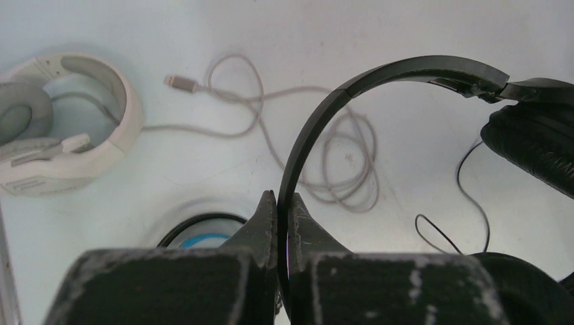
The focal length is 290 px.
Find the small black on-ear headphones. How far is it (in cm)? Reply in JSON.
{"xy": [526, 133], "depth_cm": 12.2}
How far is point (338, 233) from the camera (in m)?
0.419
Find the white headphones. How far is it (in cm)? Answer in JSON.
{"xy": [49, 166], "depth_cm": 33.7}
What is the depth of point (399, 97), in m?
0.454
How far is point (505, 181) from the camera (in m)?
0.439
